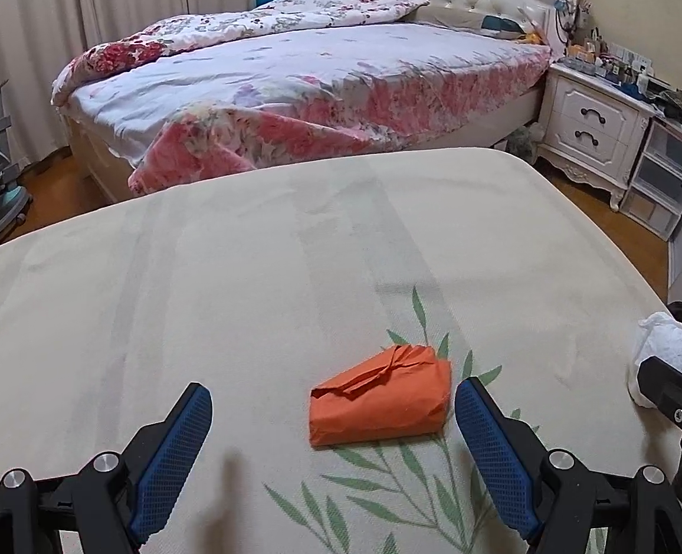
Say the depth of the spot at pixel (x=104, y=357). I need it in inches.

Its depth is about 5.8 in.

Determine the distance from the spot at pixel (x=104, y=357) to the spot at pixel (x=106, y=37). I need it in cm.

Just about 272.2 cm.

